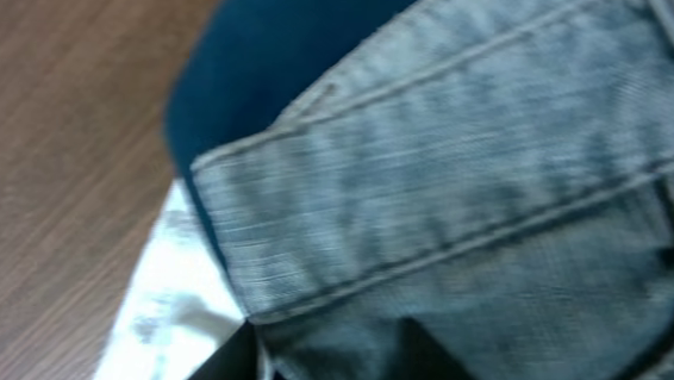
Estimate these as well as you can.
Quick one: depth of the surface at x=26, y=161? Measure in inches. Reply in plain English. The camera depth at the surface at x=26, y=161 is 5.8 in.
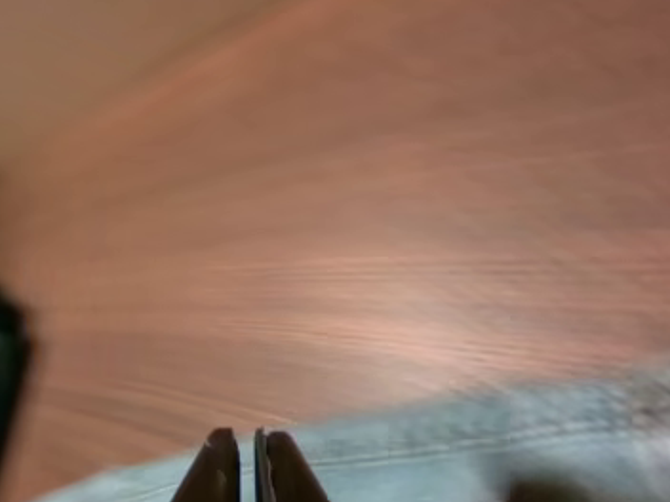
Quick one: depth of the surface at x=638, y=164? Measure in inches. Reply in plain English. The camera depth at the surface at x=638, y=164 is 6.7 in.
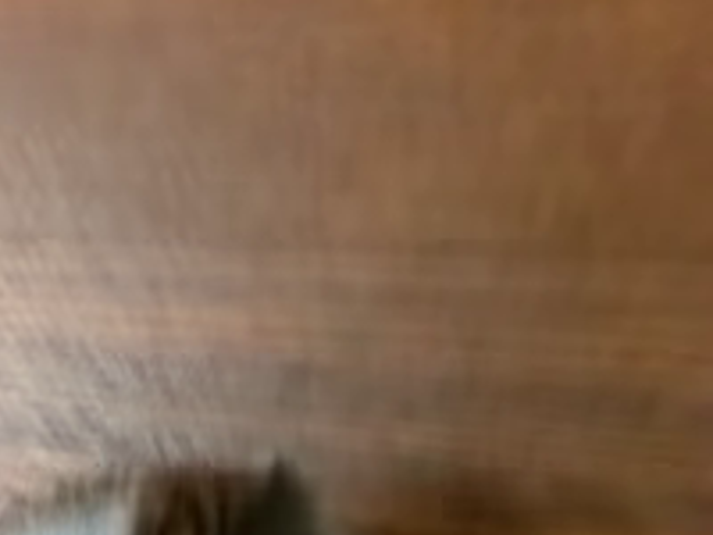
Quick one: depth of the surface at x=344, y=233? Measure in inches. Reply in plain English. The camera depth at the surface at x=344, y=233 is 4.8 in.
